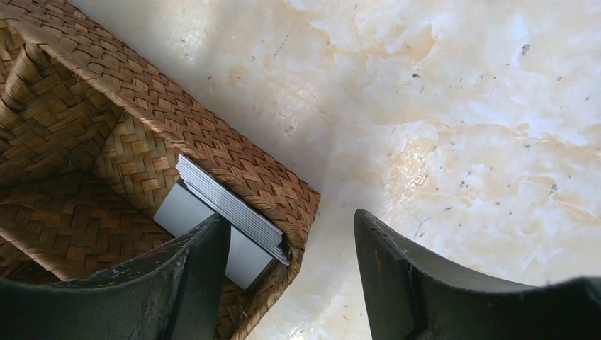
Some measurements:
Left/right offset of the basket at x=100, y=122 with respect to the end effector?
12.7 cm to the left
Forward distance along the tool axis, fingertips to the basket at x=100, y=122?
7.4 cm
